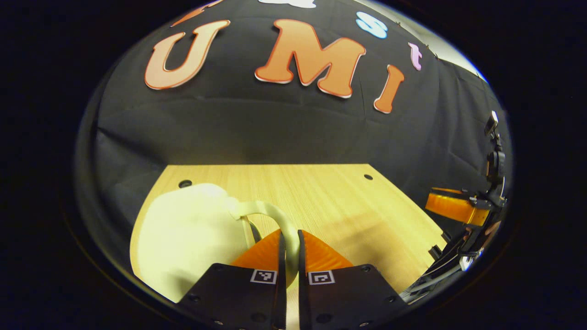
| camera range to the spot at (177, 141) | 44.1 cm. |
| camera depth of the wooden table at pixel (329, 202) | 52.3 cm. |
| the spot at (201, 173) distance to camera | 53.4 cm. |
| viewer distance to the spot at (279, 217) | 13.2 cm. |
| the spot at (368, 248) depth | 33.2 cm. |
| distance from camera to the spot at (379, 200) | 54.8 cm. |
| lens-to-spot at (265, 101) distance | 44.8 cm. |
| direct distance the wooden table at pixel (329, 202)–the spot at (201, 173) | 53.9 cm. |
